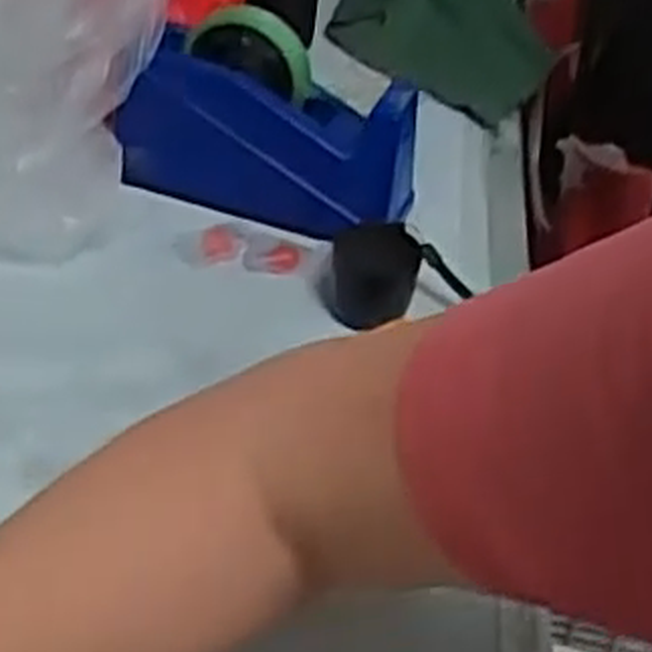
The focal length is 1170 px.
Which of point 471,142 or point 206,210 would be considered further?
point 471,142

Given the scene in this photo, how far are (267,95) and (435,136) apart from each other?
0.193 m

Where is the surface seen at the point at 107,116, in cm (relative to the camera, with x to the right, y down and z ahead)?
(-14.0, -13.5, 75.3)

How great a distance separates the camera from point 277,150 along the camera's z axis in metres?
0.751

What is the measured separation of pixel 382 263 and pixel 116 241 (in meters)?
0.177

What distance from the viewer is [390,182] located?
2.526 feet

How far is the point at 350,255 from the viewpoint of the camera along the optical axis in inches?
27.05

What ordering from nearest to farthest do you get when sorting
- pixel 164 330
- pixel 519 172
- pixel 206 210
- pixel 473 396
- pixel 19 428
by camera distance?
pixel 473 396, pixel 19 428, pixel 164 330, pixel 206 210, pixel 519 172

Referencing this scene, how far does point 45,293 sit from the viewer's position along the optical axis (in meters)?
0.716

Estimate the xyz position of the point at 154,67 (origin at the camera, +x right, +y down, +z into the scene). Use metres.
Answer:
(-0.107, -0.160, 0.729)

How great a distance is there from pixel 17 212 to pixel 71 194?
0.037 meters

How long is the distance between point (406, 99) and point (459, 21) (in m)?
0.318

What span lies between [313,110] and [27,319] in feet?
0.751

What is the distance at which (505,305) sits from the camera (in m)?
0.348

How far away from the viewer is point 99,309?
2.348 feet

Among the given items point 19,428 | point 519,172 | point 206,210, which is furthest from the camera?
point 519,172

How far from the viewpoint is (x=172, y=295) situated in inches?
28.94

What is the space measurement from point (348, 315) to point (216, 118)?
157 millimetres

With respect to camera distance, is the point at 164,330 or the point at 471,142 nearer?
the point at 164,330

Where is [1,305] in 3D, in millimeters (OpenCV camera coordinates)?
(-197, -12, 703)

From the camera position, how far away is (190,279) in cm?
74.8

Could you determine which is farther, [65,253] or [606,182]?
[606,182]

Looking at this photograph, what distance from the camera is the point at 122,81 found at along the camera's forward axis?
29.11 inches
